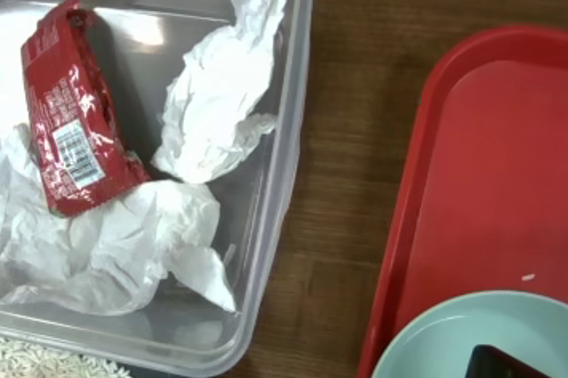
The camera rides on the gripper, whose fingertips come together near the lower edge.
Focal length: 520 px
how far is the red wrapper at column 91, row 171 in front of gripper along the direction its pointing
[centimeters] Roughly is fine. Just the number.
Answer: 17
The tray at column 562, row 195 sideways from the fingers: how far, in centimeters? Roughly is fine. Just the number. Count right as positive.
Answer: 18
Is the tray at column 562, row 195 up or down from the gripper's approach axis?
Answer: down
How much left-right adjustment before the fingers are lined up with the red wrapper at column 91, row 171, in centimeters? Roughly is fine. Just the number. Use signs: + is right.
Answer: -6
